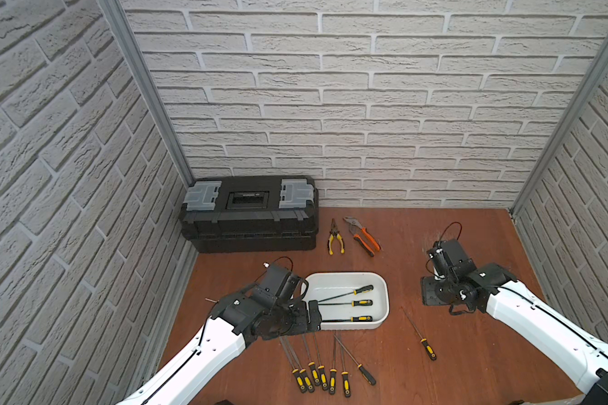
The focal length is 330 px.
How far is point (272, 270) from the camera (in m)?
0.600
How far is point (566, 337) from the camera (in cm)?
47.0
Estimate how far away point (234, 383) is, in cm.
84.3
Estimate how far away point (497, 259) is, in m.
1.104
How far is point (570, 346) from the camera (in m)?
0.457
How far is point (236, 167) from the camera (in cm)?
113.4
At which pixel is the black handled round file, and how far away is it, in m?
(370, 378), 0.840 m
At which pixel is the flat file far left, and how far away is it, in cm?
(297, 374), 85.0 cm
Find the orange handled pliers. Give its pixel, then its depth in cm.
(356, 230), 116.0 cm
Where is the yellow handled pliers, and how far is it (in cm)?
(334, 232), 114.4 cm
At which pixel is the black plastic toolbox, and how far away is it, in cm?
(279, 212), 97.9 cm
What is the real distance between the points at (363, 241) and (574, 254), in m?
0.627
